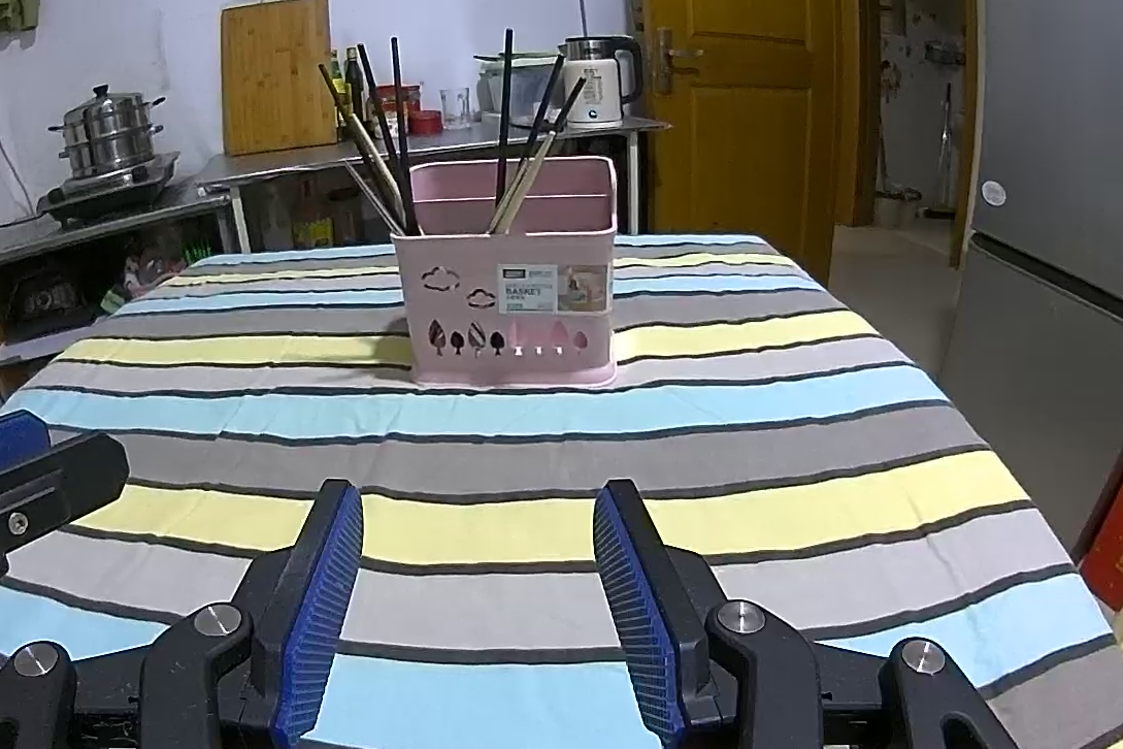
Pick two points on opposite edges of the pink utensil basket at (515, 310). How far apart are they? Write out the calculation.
Real size ≈ 13.8 cm
Edges: (400, 273), (612, 270)
Apparent size = √((612 - 400)² + (273 - 270)²) = 212 px
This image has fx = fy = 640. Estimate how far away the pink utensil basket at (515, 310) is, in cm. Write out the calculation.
Depth = focal length · real size / apparent size = 640 · 13.8 / 212 = 41.7 cm
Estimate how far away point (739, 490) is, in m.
0.308
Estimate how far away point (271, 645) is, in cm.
7.3
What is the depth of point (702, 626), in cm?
7.5
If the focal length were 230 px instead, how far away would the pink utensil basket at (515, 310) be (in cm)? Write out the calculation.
Depth = focal length · real size / apparent size = 230 · 13.8 / 212 = 15.0 cm
